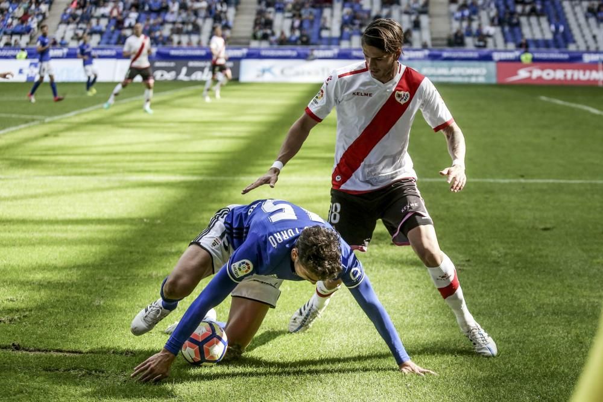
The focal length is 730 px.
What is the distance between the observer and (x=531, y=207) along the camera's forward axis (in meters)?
9.30

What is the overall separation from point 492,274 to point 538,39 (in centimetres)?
3800

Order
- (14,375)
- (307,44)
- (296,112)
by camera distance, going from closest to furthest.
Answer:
(14,375) → (296,112) → (307,44)

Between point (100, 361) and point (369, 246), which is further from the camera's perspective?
point (369, 246)

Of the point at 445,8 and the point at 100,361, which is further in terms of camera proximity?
the point at 445,8

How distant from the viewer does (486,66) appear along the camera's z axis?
1272 inches

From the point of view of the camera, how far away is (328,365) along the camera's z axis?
14.5 ft

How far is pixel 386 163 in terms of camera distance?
499 centimetres

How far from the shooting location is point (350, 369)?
436 centimetres

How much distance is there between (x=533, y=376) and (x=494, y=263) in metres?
2.57

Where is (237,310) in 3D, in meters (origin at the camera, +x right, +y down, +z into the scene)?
(-0.40, 0.69, 4.62)

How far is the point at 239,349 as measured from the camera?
451 cm

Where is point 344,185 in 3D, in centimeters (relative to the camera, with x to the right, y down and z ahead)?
(30, -10, 501)

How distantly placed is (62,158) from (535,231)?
775cm

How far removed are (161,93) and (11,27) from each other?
806 cm

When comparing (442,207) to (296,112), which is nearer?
(442,207)

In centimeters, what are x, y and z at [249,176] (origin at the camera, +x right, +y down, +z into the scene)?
(-78, -36, 1084)

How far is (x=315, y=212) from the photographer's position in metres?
8.77

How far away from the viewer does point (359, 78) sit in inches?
192

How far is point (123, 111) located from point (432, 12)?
97.7 ft

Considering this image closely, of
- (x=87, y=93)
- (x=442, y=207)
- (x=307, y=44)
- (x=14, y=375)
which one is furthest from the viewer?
(x=307, y=44)

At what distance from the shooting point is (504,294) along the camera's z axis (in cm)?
586

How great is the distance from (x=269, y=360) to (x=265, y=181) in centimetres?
111
